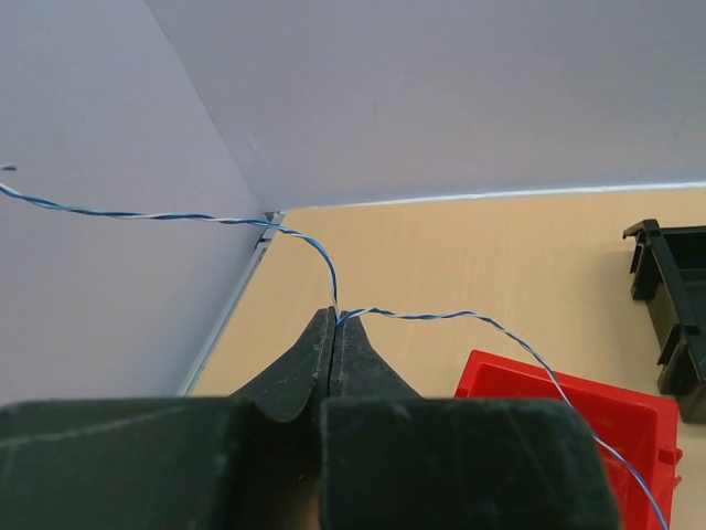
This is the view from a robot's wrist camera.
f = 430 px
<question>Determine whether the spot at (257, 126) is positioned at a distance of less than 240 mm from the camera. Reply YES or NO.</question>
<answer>NO</answer>
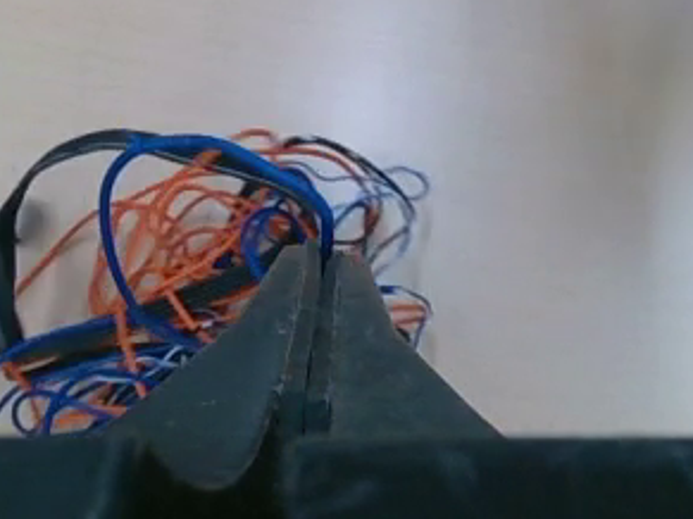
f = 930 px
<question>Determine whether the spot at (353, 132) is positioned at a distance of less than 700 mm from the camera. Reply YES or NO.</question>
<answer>YES</answer>
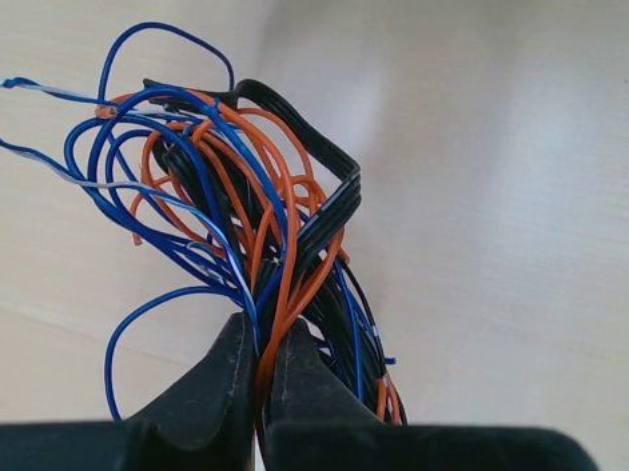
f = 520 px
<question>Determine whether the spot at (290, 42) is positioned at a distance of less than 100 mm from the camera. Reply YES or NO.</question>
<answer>NO</answer>
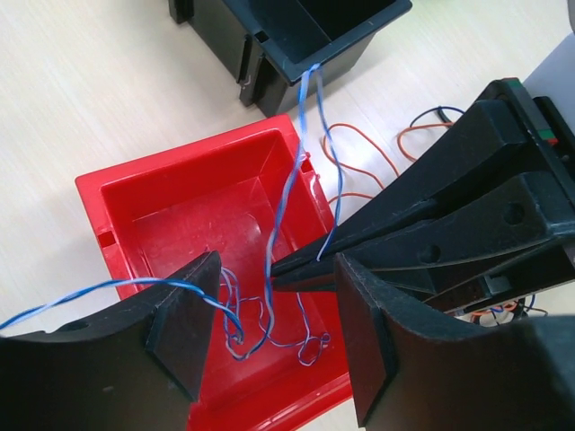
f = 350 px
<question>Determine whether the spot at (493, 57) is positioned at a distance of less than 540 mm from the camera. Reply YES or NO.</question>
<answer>YES</answer>
